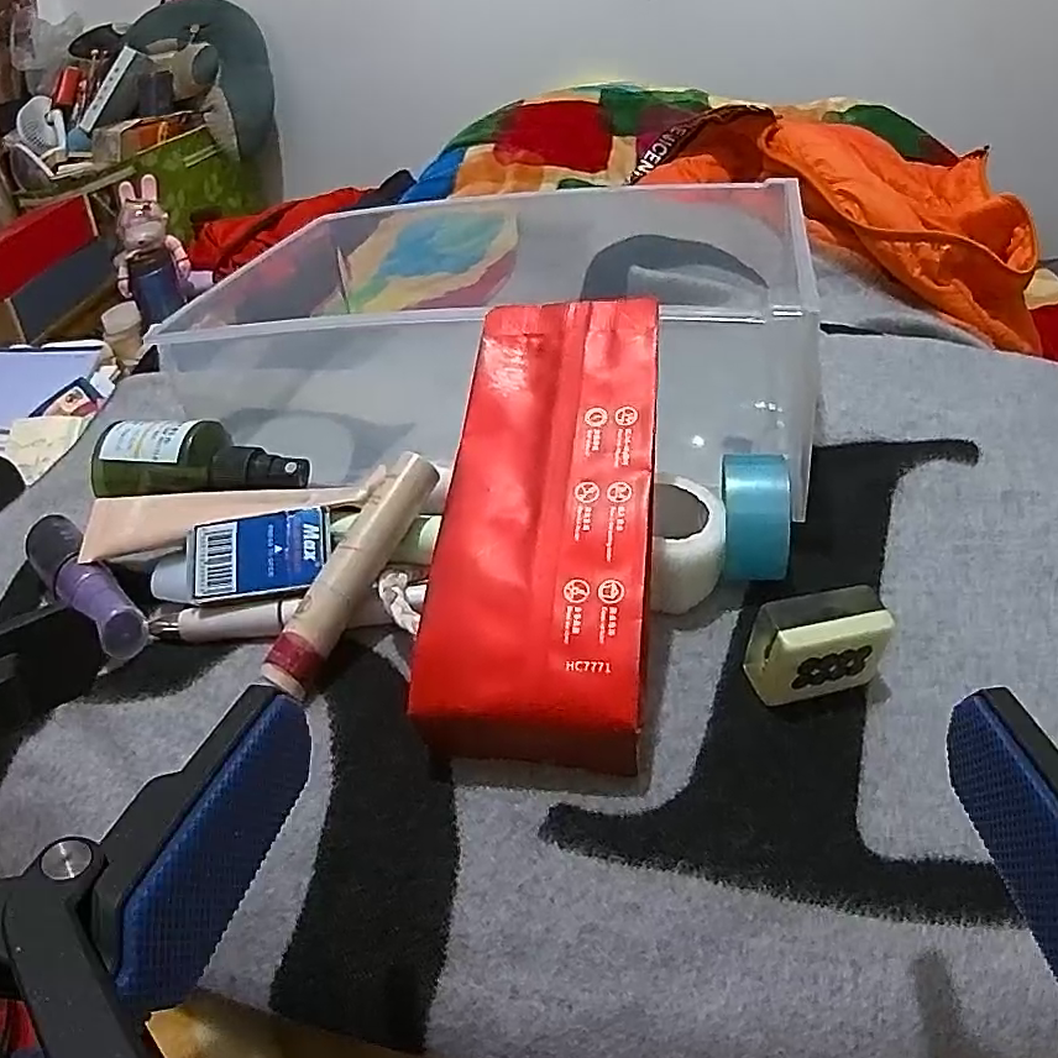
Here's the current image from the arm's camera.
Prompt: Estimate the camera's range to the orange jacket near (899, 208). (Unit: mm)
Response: 544 mm

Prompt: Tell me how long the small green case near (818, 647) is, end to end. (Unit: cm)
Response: 4.1 cm

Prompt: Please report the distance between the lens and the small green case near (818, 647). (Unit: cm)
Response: 18.2 cm

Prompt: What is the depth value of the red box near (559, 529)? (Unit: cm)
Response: 18.8 cm

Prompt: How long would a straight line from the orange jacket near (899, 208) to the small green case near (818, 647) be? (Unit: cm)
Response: 47.4 cm

